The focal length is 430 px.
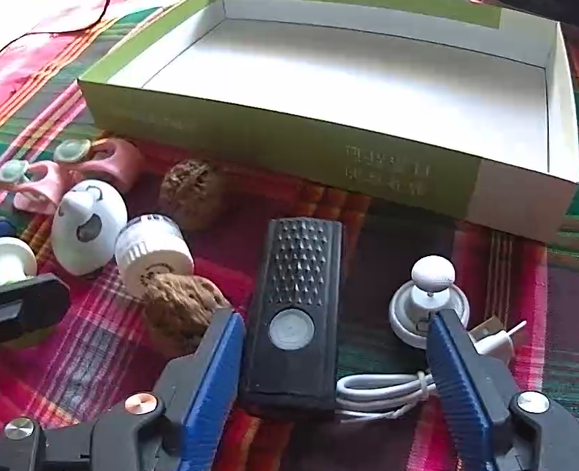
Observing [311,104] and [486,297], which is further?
[311,104]

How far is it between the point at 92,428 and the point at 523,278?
0.483 feet

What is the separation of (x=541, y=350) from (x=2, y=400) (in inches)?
7.99

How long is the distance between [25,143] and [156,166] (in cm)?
11.5

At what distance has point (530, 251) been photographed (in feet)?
0.49

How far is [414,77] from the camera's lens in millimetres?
226

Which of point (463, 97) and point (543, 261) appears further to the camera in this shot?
point (463, 97)

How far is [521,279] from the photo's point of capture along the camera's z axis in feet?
0.47

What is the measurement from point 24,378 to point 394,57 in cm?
25.6

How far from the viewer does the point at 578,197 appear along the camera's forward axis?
6.44 inches

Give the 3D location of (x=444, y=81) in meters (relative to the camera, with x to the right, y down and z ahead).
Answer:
(0.087, -0.087, 0.222)

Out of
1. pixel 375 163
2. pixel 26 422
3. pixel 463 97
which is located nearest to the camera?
pixel 26 422

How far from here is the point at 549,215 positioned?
141 mm

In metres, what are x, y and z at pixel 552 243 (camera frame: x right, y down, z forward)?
(0.106, 0.005, 0.152)

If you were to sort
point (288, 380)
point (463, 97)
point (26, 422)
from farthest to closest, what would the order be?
1. point (463, 97)
2. point (288, 380)
3. point (26, 422)

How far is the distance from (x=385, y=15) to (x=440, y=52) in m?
0.04

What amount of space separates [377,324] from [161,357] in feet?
0.25

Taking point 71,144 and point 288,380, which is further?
point 71,144

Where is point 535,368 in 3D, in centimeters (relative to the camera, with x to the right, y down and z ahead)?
(8.1, 4.6, 12.3)

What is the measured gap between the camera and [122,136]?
0.22m

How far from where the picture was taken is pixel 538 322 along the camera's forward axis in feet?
0.44

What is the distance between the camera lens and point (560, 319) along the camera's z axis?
13.2 centimetres

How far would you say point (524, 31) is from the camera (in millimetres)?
213
